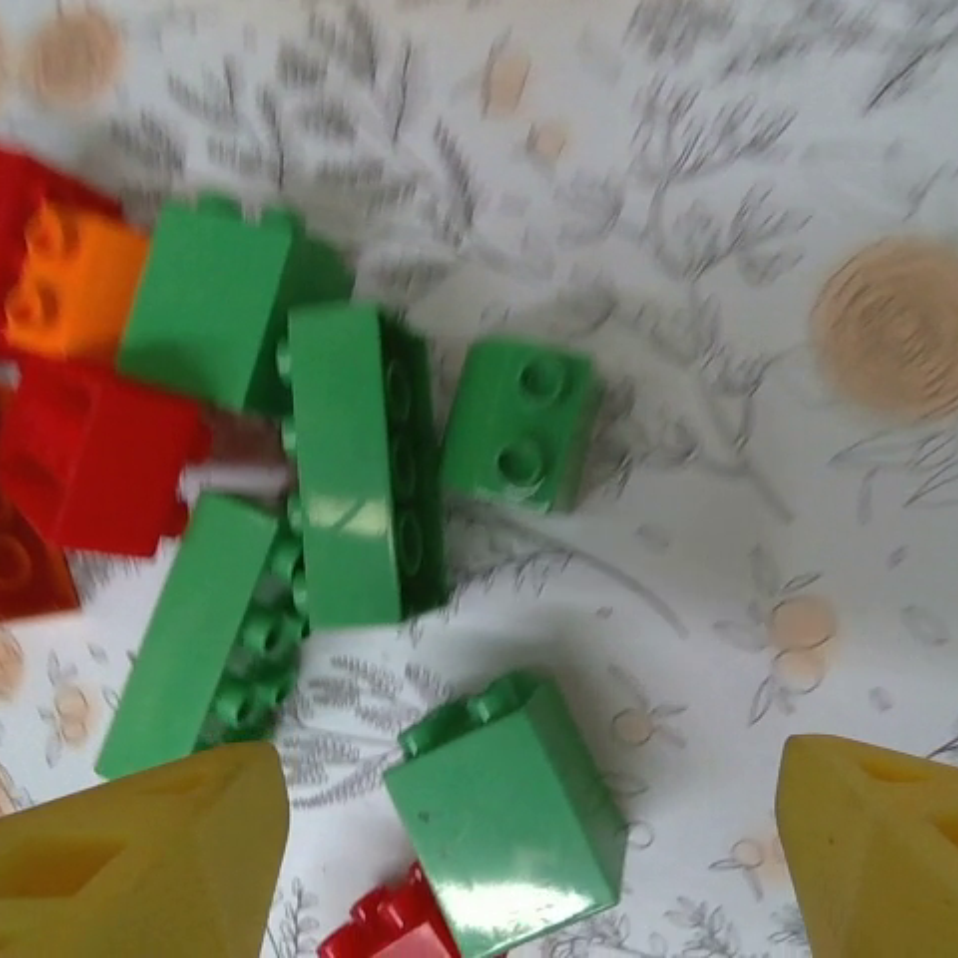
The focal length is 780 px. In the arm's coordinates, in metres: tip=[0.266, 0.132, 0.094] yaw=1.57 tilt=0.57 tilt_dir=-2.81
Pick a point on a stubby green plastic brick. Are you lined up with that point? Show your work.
Stubby green plastic brick: pixel (507, 817)
Spot straight below the gripper: (603, 676)
Error right in the image ≈ -0.015 m
Error up in the image ≈ -0.021 m
Image right, in the arm's axes = (cos(yaw), sin(yaw)) = (cos(1.57), sin(1.57)) = (0.001, 1.000)
Image up, in the arm's axes = (-sin(yaw), cos(yaw)) = (-1.000, 0.001)
Move = error right · image right + error up · image up = -0.015 · (0.001, 1.000) + (-0.021) · (-1.000, 0.001) = (0.021, -0.015) m
Target = tip + move = (0.266, 0.132) + (0.021, -0.015) = (0.287, 0.117) m
Distance to move = √(0.021² + (-0.015)²) = 0.026 m
Lined up (within 0.02 m)? 0.026 ≥ 0.02, so no
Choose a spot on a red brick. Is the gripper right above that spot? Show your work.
Red brick: pixel (376, 929)
Spot straight below the gripper: (603, 676)
Error right in the image ≈ -0.045 m
Error up in the image ≈ -0.048 m
Image right, in the arm's axes = (cos(yaw), sin(yaw)) = (cos(1.57), sin(1.57)) = (0.001, 1.000)
Image up, in the arm's axes = (-sin(yaw), cos(yaw)) = (-1.000, 0.001)
Move = error right · image right + error up · image up = -0.045 · (0.001, 1.000) + (-0.048) · (-1.000, 0.001) = (0.048, -0.045) m
Target = tip + move = (0.266, 0.132) + (0.048, -0.045) = (0.314, 0.087) m
Distance to move = √(0.048² + (-0.045)²) = 0.066 m
Lined up (within 0.02 m)? 0.066 ≥ 0.02, so no
